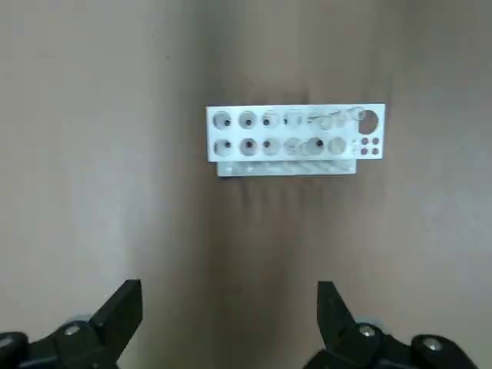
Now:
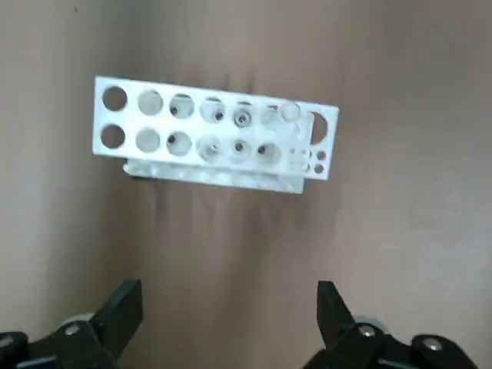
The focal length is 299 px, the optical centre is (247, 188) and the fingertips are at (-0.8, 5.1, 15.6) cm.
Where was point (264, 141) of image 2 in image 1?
[333, 137]
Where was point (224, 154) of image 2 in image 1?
[305, 149]
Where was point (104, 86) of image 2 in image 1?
[214, 113]
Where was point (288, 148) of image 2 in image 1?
[351, 139]
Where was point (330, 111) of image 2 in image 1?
[379, 107]
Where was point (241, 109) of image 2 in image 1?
[315, 115]
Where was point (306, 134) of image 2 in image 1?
[362, 127]
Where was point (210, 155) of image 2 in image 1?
[294, 152]
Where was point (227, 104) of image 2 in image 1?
[305, 113]
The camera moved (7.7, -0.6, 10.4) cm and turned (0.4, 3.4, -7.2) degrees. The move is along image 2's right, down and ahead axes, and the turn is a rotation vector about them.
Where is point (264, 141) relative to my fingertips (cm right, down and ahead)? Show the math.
In image 1: (333, 137)
Lens distortion: small
Corrected for the turn = (333, 137) rotated by (-0.4, -3.4, 7.2) degrees = (320, 150)
Disparity in x = 320 - 264 = 56 px
Pixels from centre = 320 - 247 = 73 px
Depth = (focal length × move right - pixels from centre × move ahead) / disparity = (299 × 7.7 - 73 × 10.4) / 56 = (2302.3 - 759.2) / 56 = 1543.1 / 56 = 27.6 cm
Right of the camera = (x - centre x) × depth / focal length = (264 - 247) × 27.6 / 299 = 1.6 cm
Down from the camera = (y - centre y) × depth / focal length = (141 - 188) × 27.6 / 299 = -4.3 cm
Offset = (right, down, depth) - fingertips = (1.6, -4.3, 27.6) - (-0.8, 5.1, 15.6) = (2.4, -9.4, 12.0) cm
Between the fingers? no
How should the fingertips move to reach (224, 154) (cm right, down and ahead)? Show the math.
In image 1: (305, 149)
Lens distortion: small
Corrected for the turn = (305, 149) rotated by (-0.4, -3.4, 7.2) degrees = (291, 158)
Disparity in x = 291 - 224 = 67 px
Pixels from centre = 291 - 247 = 44 px
Depth = (focal length × move right - pixels from centre × move ahead) / disparity = (299 × 7.7 - 44 × 10.4) / 67 = (2302.3 - 457.6) / 67 = 1844.7 / 67 = 27.5 cm
Right of the camera = (x - centre x) × depth / focal length = (224 - 247) × 27.5 / 299 = -2.1 cm
Down from the camera = (y - centre y) × depth / focal length = (154 - 188) × 27.5 / 299 = -3.1 cm
Offset = (right, down, depth) - fingertips = (-2.1, -3.1, 27.5) - (-0.8, 5.1, 15.6) = (-1.3, -8.2, 11.9) cm
Between the fingers? no
